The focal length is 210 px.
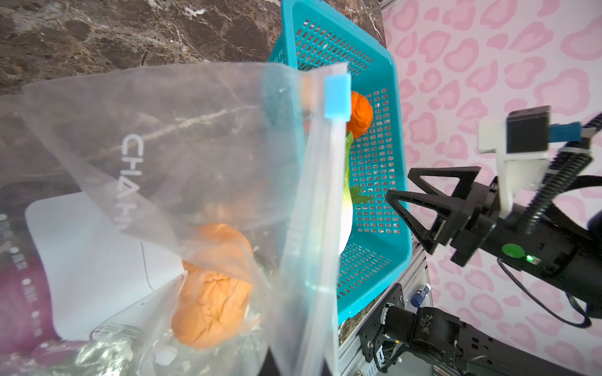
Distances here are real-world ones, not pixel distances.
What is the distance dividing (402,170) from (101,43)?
0.429 meters

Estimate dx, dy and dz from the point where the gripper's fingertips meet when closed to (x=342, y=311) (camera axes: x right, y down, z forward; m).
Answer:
(0.061, 0.091, 0.162)

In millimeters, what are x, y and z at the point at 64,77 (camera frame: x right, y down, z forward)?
(-199, -90, 183)

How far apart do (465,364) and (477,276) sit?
1.275 ft

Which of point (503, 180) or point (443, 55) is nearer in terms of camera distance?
point (503, 180)

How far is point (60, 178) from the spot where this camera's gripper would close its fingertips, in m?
0.213

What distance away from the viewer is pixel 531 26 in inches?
18.08

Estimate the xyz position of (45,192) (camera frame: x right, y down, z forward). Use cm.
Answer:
(-19.4, 0.4, 16.5)

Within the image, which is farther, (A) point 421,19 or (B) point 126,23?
(A) point 421,19

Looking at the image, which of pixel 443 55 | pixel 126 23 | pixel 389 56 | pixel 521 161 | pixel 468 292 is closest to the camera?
pixel 521 161

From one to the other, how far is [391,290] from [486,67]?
57.1 cm

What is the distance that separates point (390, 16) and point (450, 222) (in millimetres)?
692

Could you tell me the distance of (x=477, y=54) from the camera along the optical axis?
52.9cm

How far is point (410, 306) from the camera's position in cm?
60.7

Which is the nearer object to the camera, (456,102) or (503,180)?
(503,180)

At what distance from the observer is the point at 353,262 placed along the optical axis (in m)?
0.359

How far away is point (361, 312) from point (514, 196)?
349 millimetres

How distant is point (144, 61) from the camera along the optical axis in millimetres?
223

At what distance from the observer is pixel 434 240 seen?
0.235 m

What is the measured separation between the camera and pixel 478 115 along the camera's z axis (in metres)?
0.551

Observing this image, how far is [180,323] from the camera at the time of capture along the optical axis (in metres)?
0.077

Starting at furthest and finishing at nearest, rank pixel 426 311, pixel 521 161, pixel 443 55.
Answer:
pixel 443 55
pixel 426 311
pixel 521 161

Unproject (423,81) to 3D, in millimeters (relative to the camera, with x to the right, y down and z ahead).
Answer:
(387, -293, 622)

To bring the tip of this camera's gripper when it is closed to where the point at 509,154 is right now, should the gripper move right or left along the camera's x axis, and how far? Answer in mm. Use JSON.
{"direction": "right", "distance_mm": 197}

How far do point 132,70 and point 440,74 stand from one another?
28.06 inches

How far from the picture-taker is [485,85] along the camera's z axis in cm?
53.0

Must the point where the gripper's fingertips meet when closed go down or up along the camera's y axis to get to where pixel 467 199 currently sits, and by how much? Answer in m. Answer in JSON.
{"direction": "up", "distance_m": 0.040}
